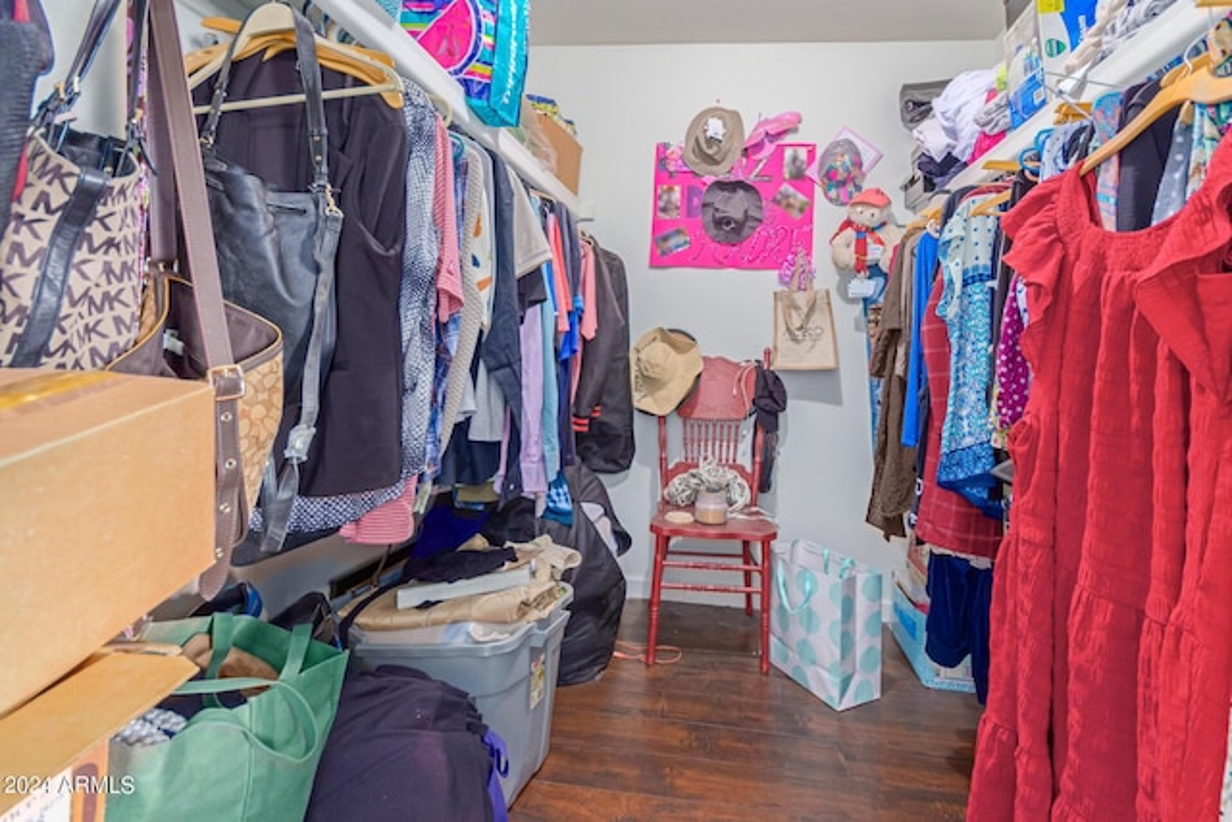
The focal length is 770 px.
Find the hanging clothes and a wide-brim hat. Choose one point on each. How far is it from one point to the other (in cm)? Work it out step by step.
Hanging clothes: at (969, 355), depth ≈ 168.4 cm
Wide-brim hat: at (663, 370), depth ≈ 314.1 cm
Offset in the image plane ≈ 58.5 cm
Depth offset = 314.1 − 168.4 = 145.7 cm
Straight-line distance = √(offset in the image plane² + depth offset²) = √(58.5² + 145.7²) = 157.0 cm
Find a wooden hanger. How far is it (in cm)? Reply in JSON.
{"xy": [285, 41], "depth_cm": 129.9}
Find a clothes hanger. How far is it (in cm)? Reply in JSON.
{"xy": [324, 58], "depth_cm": 132.6}
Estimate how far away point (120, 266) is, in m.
0.895
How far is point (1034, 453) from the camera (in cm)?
129.8
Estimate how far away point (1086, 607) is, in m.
1.158
